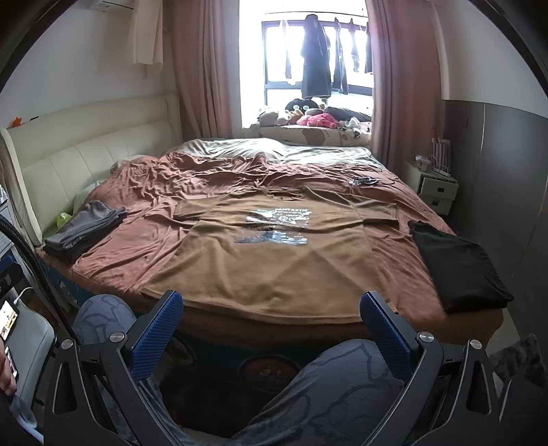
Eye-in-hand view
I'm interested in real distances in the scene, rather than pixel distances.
how far is it point (411, 109) to point (343, 328)
1.95 meters
Looking from the camera, how much further away is point (408, 134) than point (111, 309)?
1.22 meters
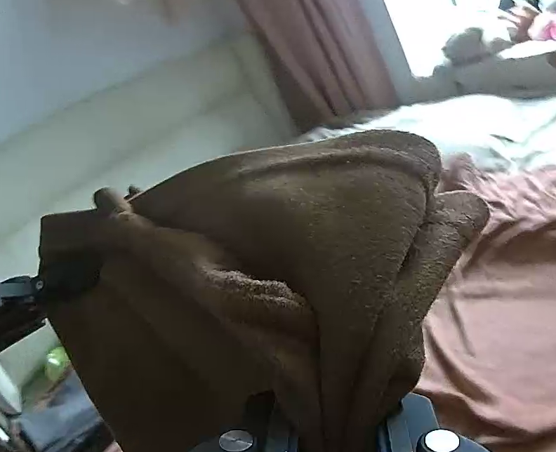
how far is it point (89, 118) to point (45, 209)
0.36 meters
Looking from the camera, how much further away is point (554, 266) than point (350, 240)?
0.55 meters
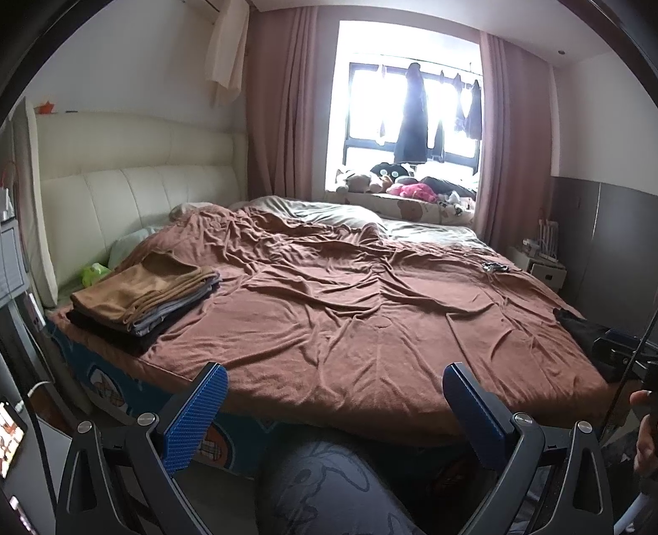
how far is it point (543, 313) to point (146, 381)
1.05 meters
Looking from the camera, how much further away is point (543, 313) than point (146, 381)?
0.27 meters
